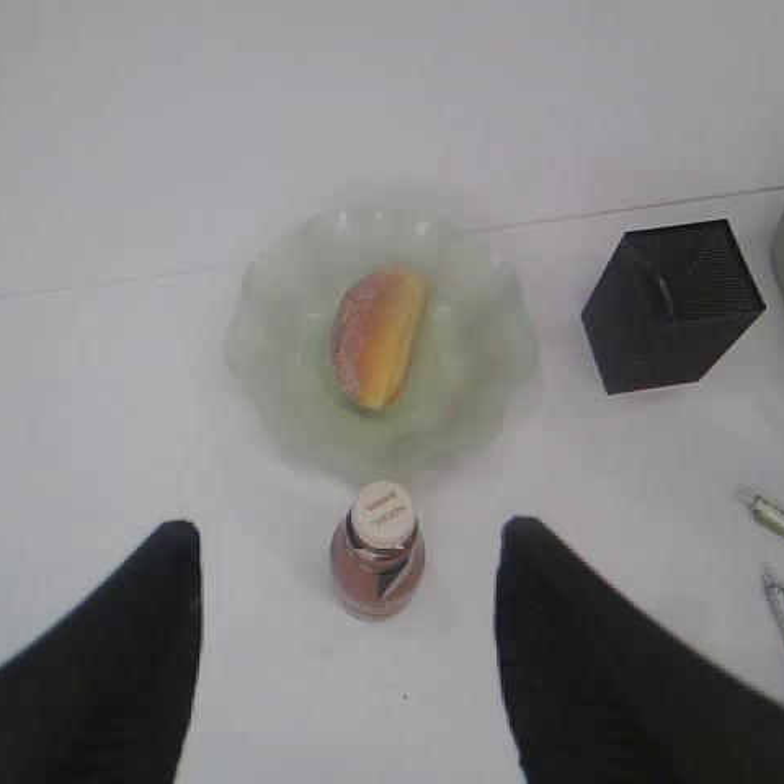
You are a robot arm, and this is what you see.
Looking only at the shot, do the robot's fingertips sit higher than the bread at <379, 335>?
No.
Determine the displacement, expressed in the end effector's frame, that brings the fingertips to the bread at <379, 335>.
Using the gripper's own axes, the move from the fingertips to the bread at <379, 335> is 2.6 cm right, 10.8 cm down and 42.7 cm forward.
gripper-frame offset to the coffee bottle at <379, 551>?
Shift 1.9 cm right, 16.0 cm down and 24.3 cm forward.
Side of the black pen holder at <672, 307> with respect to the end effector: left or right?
Going by the photo, right.
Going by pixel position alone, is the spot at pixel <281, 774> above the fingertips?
No.
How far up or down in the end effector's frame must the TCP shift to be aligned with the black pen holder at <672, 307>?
Move 7.6 cm down.
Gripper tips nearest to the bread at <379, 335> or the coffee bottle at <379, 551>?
My pick is the coffee bottle.
